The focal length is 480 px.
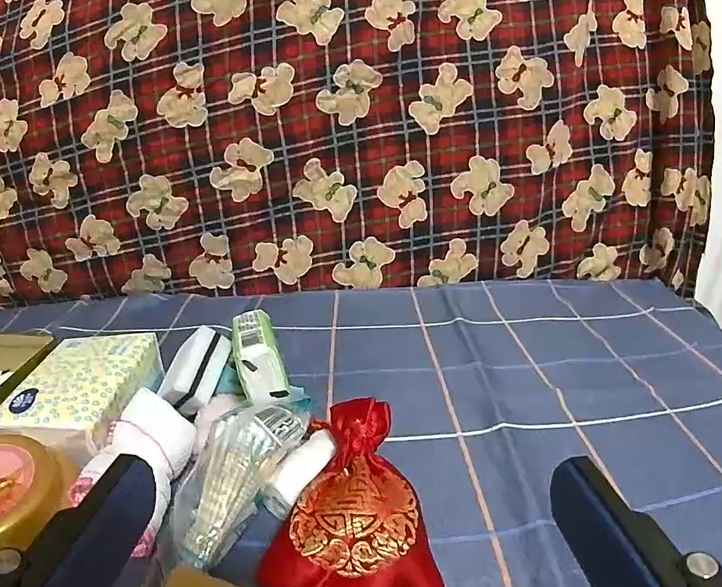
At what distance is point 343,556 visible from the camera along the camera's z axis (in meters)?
0.188

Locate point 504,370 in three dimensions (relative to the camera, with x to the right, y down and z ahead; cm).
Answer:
(12.2, 6.4, 39.1)

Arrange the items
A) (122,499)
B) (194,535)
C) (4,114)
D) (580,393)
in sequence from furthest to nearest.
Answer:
(4,114) → (580,393) → (194,535) → (122,499)

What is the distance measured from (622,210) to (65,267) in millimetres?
733

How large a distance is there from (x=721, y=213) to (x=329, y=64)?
59.8cm

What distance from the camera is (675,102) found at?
0.482 m

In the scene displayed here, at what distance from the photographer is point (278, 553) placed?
0.632 feet

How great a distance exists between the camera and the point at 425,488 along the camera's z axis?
26.6 centimetres

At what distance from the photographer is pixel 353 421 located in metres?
0.253

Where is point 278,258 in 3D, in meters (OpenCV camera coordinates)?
(-0.099, -0.042, 0.576)

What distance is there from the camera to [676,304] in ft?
1.648

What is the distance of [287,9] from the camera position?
17.97 inches

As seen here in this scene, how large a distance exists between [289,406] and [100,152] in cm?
42.9

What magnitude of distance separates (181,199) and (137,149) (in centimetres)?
8.2

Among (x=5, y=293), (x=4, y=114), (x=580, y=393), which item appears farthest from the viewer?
(x=5, y=293)

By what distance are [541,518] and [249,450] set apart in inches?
6.45

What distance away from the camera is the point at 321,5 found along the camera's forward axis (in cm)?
46.1

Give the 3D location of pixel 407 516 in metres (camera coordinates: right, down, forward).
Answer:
(0.021, 0.100, 0.201)

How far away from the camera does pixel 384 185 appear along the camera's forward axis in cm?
55.1

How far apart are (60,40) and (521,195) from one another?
1.921ft

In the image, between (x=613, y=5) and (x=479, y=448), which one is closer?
(x=479, y=448)

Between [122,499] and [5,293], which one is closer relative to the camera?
[122,499]

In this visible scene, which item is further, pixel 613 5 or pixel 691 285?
pixel 691 285
